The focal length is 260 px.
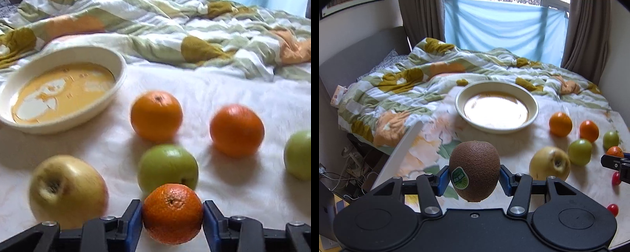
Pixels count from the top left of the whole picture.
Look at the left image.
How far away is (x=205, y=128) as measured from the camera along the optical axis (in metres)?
0.304

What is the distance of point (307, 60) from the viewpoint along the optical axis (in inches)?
29.86

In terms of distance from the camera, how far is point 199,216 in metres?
0.124

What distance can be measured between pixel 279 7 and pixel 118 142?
1.439m

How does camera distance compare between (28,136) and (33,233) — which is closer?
(33,233)

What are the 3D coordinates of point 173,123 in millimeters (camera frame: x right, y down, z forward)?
(19, -3, 275)

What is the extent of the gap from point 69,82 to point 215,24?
763mm

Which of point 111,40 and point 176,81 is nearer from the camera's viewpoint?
point 176,81

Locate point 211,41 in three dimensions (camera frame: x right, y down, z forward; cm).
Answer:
(19.2, -29.7, 87.6)

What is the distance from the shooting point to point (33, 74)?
40.2 cm

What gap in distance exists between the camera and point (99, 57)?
40.8 centimetres

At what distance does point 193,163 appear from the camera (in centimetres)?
21.9

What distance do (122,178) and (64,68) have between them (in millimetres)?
249

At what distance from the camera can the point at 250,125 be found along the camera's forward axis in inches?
9.85

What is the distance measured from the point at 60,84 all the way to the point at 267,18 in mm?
950

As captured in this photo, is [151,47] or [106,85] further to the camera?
[151,47]

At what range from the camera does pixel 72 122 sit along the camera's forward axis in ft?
0.979
